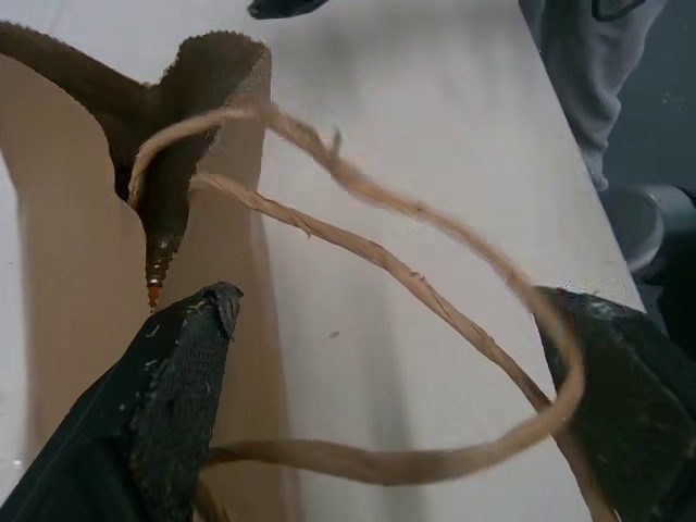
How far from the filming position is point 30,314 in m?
0.216

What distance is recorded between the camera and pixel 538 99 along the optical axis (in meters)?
0.297

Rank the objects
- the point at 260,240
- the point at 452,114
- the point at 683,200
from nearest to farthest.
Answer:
the point at 260,240
the point at 452,114
the point at 683,200

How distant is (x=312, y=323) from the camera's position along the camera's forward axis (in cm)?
21.7

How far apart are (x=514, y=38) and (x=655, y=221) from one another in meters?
0.187

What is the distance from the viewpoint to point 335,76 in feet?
0.993

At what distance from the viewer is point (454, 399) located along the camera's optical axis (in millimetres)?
199

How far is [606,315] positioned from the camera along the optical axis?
0.251 feet

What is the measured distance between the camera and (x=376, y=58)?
313mm

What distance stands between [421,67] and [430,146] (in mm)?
76

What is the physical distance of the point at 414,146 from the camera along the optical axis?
0.898ft

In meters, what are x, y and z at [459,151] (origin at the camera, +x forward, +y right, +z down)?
(0.273, 0.071, -0.072)

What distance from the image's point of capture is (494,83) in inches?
11.98

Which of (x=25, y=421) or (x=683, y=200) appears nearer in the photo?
(x=25, y=421)

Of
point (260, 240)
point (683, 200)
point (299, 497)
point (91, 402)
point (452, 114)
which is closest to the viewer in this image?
point (91, 402)

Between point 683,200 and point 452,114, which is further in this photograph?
point 683,200

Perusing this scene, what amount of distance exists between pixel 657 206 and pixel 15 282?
0.455m

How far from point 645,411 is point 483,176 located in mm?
216

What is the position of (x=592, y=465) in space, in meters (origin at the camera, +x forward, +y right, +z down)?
(0.077, 0.044, 0.037)

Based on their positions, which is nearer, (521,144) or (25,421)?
(25,421)

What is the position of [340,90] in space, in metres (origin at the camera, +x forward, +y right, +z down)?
(0.296, -0.004, -0.120)

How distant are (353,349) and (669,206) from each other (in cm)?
31.1
